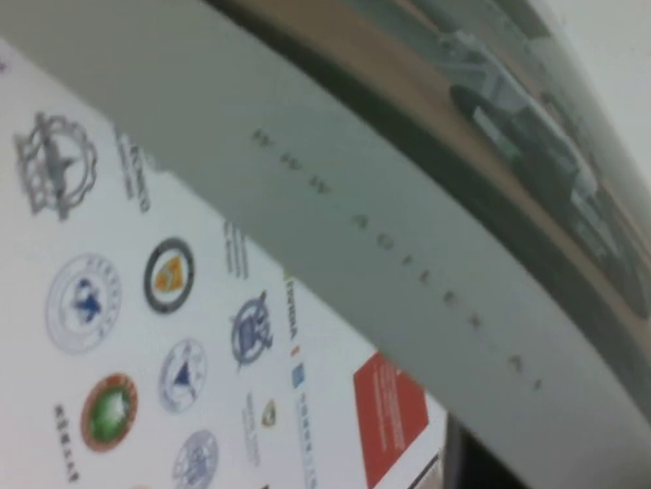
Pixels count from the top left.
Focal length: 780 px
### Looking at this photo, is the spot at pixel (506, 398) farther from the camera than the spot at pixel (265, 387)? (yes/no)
No

